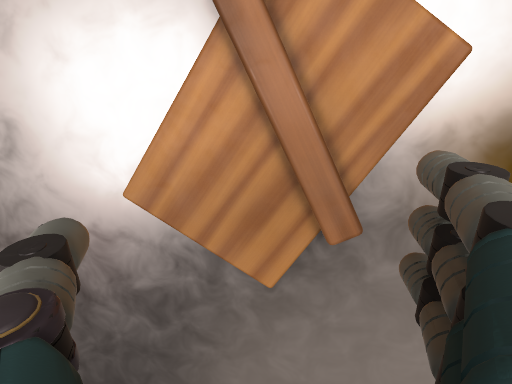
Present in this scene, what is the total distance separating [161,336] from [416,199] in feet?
1.505

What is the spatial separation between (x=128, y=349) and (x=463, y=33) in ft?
2.215

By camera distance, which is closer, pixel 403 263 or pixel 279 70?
pixel 403 263

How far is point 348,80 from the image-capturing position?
0.360 m

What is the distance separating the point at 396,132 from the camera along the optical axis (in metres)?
0.374

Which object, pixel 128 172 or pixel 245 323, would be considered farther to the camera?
pixel 245 323

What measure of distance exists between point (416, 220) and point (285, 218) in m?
0.236

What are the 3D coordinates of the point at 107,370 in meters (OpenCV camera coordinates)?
(-0.271, 0.326, 0.559)

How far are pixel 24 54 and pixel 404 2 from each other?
1.520 ft

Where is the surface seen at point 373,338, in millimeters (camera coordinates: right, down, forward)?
(187, 233, 489)

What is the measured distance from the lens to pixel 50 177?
1.464ft

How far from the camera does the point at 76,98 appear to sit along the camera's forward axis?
40.7cm

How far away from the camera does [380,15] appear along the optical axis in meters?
0.337

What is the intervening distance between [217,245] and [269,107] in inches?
8.24

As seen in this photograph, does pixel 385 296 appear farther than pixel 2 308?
Yes

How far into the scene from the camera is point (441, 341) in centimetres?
15.0

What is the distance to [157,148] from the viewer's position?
15.97 inches

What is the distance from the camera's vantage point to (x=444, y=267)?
0.148m

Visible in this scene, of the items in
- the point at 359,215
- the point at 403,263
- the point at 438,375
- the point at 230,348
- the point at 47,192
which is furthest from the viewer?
the point at 230,348

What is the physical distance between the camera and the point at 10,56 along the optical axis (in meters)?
0.397

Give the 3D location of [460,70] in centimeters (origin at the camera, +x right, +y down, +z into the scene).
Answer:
(23.9, -14.2, 35.9)

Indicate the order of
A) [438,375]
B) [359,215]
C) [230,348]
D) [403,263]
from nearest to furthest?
[438,375]
[403,263]
[359,215]
[230,348]

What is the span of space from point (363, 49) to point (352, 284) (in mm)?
322
